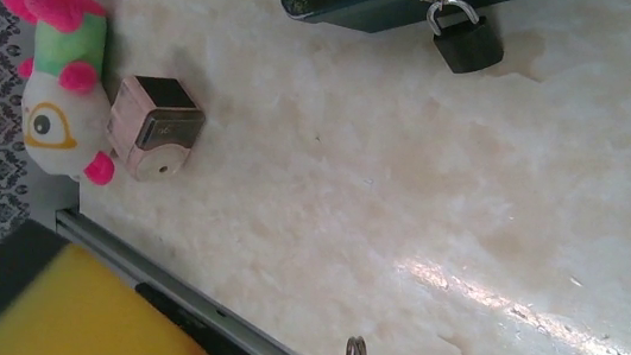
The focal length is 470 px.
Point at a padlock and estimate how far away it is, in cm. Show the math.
Position in the image: (469, 46)
Opposite edges: (437, 48), (486, 19)
Span in pixels = sqrt((486 - 437)^2 + (48 - 19)^2) = 57 px
Real span ≈ 3.1 cm
Depth = focal length * real span / span in pixels = 470 * 3.1 / 57 = 25.6 cm
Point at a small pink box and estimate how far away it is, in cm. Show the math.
Position in the image: (156, 124)
Opposite edges: (134, 177), (172, 78)
Span in pixels = sqrt((172 - 134)^2 + (177 - 78)^2) = 106 px
Real span ≈ 9.8 cm
Depth = focal length * real span / span in pixels = 470 * 9.8 / 106 = 43.5 cm
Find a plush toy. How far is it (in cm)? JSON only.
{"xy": [65, 103], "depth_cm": 46.9}
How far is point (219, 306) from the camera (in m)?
0.482
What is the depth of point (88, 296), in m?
0.087
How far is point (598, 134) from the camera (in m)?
0.253
